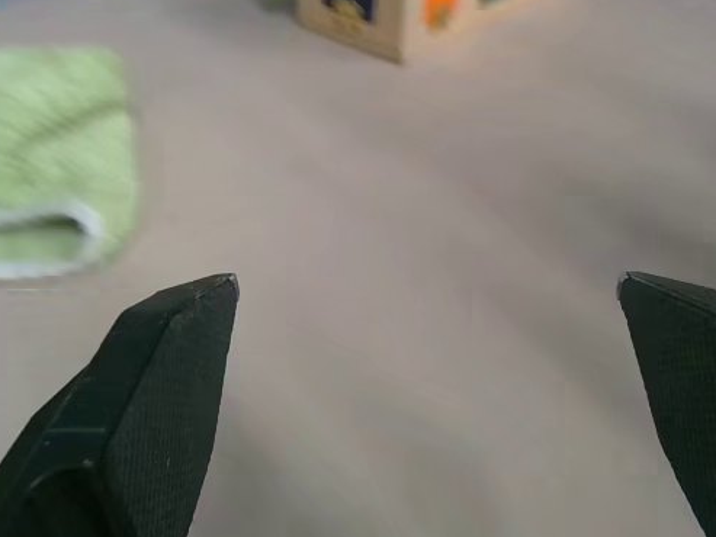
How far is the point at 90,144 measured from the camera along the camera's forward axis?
0.999ft

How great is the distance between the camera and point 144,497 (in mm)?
65

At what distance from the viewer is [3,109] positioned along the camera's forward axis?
0.300 metres

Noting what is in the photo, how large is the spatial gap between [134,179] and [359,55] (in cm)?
25.6

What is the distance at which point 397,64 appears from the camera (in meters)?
0.478

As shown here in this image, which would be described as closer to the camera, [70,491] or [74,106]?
[70,491]

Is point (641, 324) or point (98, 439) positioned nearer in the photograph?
point (98, 439)

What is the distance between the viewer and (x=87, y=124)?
30.9cm

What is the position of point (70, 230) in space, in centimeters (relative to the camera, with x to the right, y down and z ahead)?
(-13.7, -1.8, 27.7)

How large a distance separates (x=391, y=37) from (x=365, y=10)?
0.031 m

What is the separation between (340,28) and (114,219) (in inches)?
11.37

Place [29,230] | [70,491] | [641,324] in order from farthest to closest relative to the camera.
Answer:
[29,230] > [641,324] > [70,491]

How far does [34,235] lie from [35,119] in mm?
65

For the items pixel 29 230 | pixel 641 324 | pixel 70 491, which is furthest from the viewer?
pixel 29 230

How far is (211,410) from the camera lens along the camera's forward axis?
0.290ft

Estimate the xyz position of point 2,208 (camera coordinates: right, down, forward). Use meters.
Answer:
(-0.175, -0.030, 0.286)

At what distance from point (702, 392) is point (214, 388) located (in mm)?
71

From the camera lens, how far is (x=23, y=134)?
0.294 metres

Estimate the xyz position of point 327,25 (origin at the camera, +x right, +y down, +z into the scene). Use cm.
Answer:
(-2.6, -20.9, 49.0)

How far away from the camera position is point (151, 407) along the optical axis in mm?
67

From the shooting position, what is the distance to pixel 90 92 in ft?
1.049
